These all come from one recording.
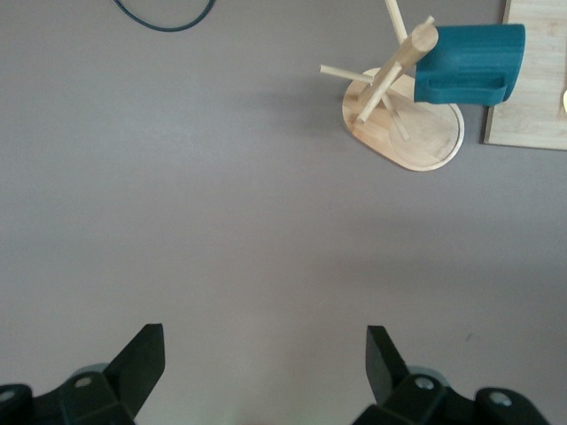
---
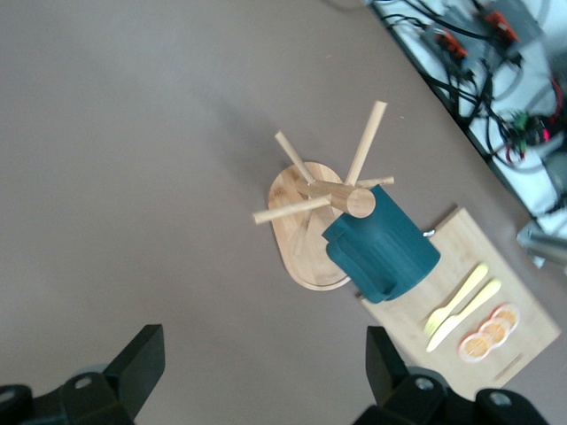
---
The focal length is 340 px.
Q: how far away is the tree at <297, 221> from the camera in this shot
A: 559 mm.
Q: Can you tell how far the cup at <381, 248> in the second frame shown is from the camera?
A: Roughly 323 mm from the viewpoint.
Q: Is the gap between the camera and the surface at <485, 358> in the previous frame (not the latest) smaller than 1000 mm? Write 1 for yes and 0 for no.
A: 1
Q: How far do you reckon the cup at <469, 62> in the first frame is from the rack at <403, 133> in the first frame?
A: Best guess: 221 mm.
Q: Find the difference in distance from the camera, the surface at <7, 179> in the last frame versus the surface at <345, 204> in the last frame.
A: by 222 mm
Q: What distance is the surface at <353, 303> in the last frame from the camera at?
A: Somewhere near 601 mm.
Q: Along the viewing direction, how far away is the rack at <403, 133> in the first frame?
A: I'd estimate 563 mm.
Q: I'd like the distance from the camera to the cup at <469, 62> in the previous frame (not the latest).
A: I'd estimate 343 mm.
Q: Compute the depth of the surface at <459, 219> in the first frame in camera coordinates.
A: The depth is 616 mm.
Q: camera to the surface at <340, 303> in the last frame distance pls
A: 598 mm from the camera.
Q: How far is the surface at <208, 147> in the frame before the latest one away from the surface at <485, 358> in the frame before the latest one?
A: 653 mm
